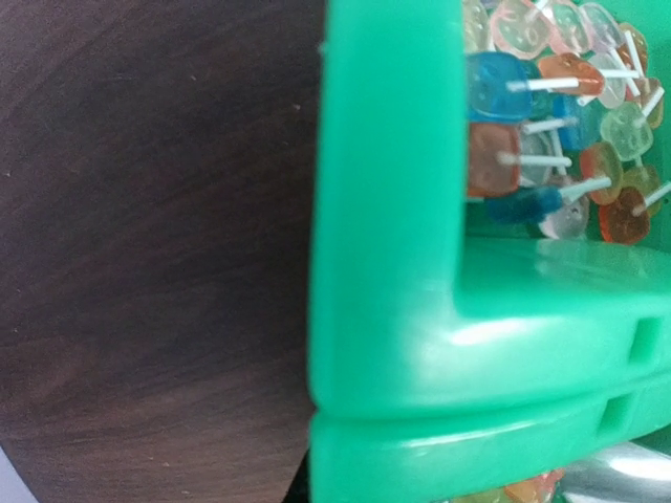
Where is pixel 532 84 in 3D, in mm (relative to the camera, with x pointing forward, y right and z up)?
(97, 63, 60)

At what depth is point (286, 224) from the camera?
12.4cm

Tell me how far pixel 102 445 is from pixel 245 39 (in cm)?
21.1

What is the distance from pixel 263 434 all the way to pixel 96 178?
0.132 meters

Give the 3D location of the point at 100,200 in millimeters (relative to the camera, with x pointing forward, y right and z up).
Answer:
(123, -103, 26)

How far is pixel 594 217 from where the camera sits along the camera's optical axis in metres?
0.110

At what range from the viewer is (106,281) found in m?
0.129

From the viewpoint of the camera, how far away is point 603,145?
10.5 cm

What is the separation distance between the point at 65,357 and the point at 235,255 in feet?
0.374

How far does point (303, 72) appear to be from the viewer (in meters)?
0.115

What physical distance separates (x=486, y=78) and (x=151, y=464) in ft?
0.735

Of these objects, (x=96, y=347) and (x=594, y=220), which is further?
(x=96, y=347)

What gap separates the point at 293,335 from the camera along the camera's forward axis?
0.428ft

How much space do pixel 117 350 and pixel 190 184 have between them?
83 mm

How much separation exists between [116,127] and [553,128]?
168 mm

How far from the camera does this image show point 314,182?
121mm

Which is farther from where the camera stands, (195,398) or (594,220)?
(195,398)

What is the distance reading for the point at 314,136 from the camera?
0.119 meters

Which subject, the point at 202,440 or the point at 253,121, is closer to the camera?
the point at 253,121

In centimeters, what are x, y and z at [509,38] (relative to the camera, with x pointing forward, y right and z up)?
(9.5, 5.6, 7.6)

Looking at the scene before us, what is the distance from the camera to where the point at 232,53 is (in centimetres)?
11.4
